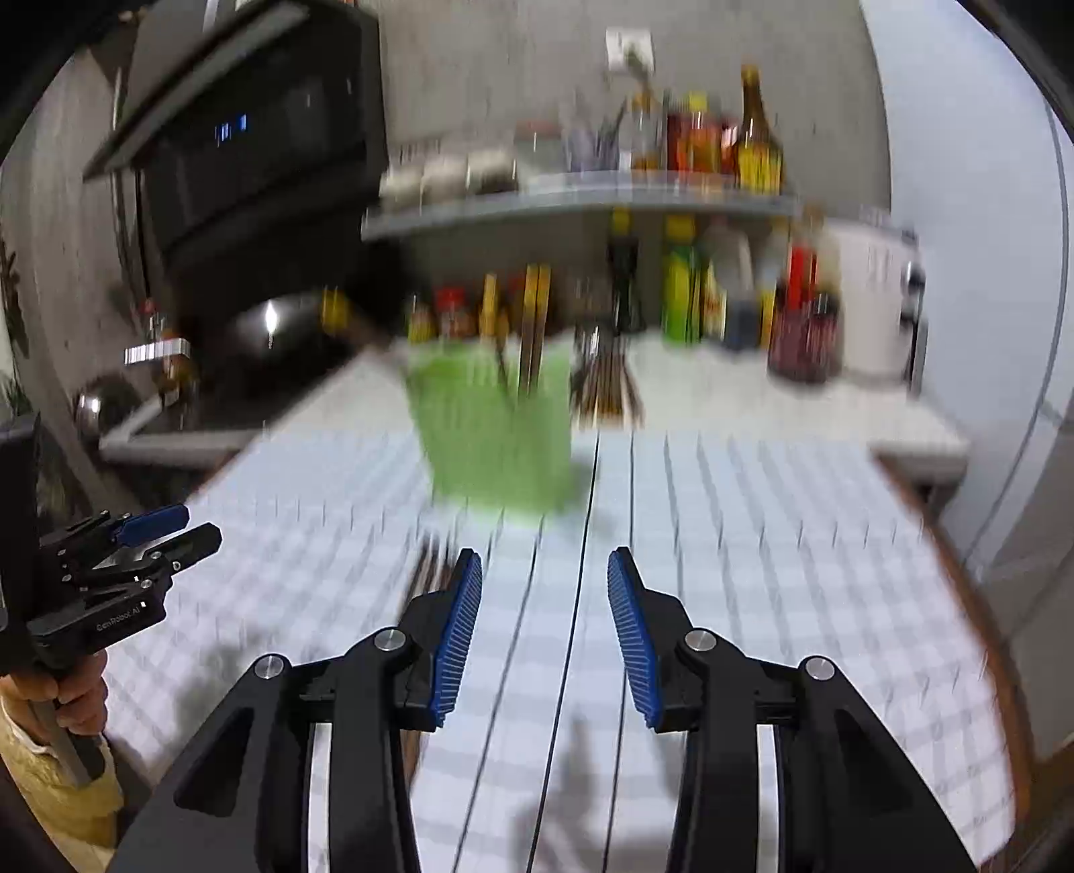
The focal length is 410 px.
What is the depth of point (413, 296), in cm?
80.2
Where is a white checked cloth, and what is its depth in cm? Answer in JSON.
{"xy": [785, 546], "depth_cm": 31.2}
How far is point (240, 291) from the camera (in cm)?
84.4
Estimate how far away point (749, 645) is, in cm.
24.3
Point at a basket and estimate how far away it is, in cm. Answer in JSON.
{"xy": [497, 450], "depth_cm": 34.6}
